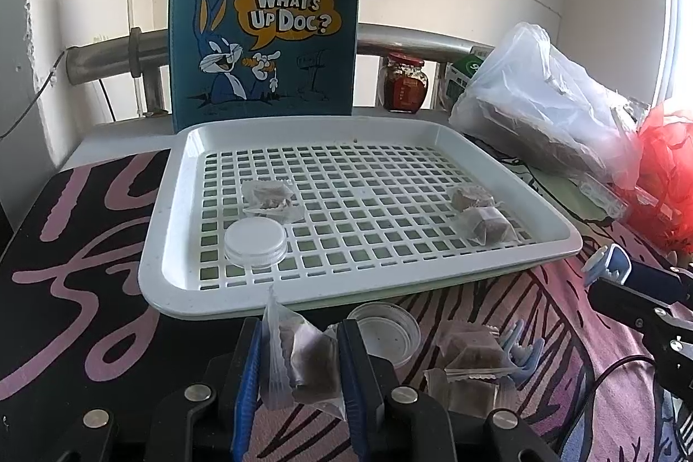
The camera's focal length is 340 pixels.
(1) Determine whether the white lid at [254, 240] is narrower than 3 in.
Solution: yes
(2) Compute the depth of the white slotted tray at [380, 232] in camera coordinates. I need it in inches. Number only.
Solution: 9.3
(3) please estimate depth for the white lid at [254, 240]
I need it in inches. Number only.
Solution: 8.1
